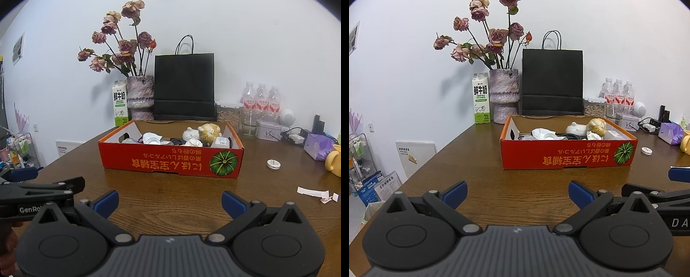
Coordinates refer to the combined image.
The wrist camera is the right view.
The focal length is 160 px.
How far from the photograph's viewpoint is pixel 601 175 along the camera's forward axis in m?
0.311

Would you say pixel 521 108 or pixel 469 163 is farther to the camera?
pixel 521 108

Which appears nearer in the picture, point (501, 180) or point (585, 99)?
point (501, 180)

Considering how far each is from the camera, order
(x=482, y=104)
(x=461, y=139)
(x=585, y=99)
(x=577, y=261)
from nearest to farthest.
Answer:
(x=577, y=261) → (x=461, y=139) → (x=585, y=99) → (x=482, y=104)

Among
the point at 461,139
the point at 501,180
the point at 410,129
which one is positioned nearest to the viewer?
the point at 501,180

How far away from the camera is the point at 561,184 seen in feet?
0.976

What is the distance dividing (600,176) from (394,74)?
1.294m

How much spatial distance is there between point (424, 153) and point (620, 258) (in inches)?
46.15

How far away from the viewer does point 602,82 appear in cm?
68.0

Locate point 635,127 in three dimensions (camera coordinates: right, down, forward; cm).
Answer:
(54.8, -7.3, 59.4)

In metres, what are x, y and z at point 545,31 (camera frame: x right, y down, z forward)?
(0.132, -0.538, 0.624)

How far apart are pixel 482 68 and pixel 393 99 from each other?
749 millimetres

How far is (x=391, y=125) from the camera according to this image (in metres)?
0.951

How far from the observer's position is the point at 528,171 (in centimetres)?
34.6

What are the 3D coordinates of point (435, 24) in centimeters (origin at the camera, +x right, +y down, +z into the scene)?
(-49.2, -70.0, 65.1)

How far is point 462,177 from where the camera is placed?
33.0cm

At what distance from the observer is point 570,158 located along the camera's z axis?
332 millimetres

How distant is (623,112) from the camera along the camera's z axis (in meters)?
0.648

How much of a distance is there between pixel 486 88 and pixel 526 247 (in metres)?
0.708

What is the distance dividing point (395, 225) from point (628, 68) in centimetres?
95.3

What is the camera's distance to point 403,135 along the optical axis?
3.167 ft

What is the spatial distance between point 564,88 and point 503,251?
2.159ft

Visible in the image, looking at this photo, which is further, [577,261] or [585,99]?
[585,99]
